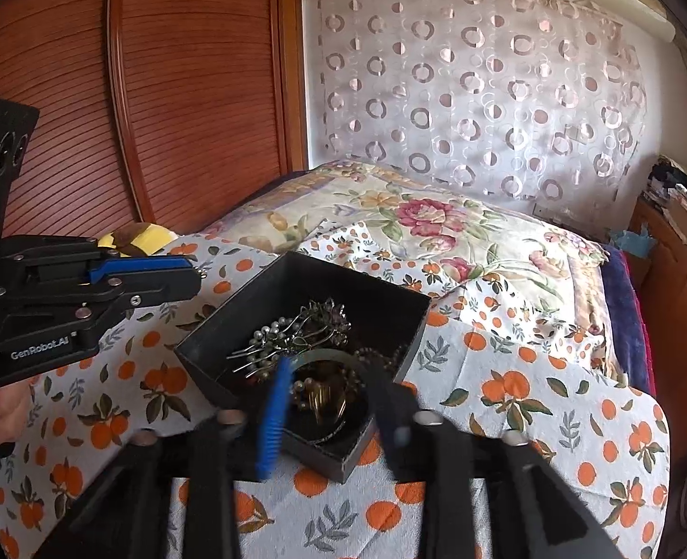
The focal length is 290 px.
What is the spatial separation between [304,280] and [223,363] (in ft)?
0.31

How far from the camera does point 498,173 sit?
5.379 feet

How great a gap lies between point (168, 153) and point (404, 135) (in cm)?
156.2

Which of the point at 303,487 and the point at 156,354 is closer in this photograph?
the point at 303,487

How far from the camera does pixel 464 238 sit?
90.9 centimetres

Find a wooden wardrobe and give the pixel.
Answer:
(188, 88)

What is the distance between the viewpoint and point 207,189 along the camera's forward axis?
0.94m

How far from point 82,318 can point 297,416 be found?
148 mm

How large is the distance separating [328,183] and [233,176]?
1.263ft

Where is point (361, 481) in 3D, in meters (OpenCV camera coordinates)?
(0.013, 0.124, 0.149)

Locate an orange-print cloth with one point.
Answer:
(520, 421)

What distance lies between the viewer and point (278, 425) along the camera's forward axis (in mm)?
80

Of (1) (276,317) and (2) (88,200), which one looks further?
(2) (88,200)

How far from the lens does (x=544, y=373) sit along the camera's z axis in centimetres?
19.9

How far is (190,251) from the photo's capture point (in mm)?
358

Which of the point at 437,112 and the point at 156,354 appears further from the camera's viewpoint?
the point at 437,112

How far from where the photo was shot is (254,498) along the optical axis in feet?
0.45

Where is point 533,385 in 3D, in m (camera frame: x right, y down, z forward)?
(0.159, 0.085, 0.193)

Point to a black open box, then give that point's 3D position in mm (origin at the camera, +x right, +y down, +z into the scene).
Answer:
[369, 293], at (19, 10, 219)

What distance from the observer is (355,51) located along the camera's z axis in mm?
1578
